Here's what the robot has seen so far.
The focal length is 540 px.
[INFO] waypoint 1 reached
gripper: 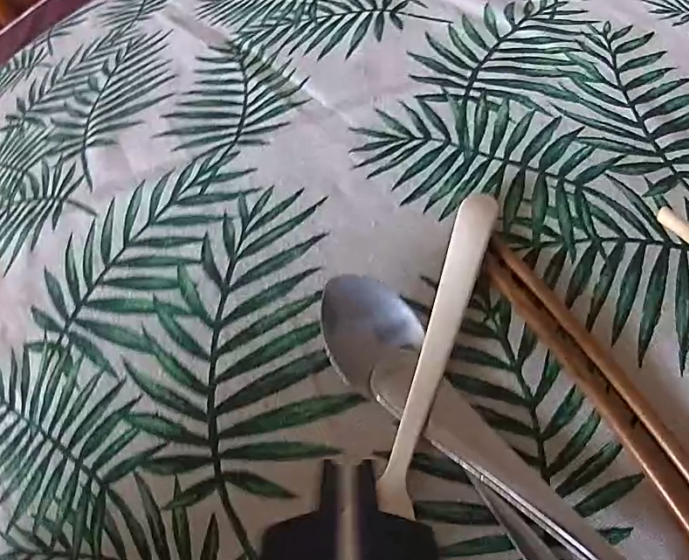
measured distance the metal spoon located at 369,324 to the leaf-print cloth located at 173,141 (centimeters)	14.7
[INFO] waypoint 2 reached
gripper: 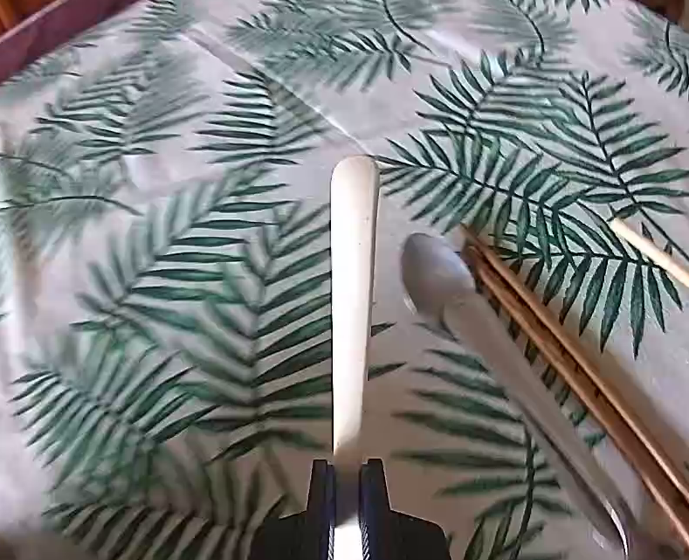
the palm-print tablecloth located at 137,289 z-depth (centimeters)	24.5
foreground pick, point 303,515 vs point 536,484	point 303,515
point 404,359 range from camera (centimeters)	20.6
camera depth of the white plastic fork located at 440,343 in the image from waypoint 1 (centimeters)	16.2
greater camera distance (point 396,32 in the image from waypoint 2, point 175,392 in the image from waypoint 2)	point 396,32 in the image from waypoint 2
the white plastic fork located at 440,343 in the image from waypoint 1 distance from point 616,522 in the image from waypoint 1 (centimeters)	7.6
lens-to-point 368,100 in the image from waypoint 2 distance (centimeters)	30.2
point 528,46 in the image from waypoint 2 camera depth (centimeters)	32.5
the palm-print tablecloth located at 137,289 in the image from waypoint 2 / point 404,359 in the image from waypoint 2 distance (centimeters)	13.2
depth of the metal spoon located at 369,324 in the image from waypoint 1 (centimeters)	17.4
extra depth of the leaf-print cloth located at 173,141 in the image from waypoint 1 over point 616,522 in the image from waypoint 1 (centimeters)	12.6
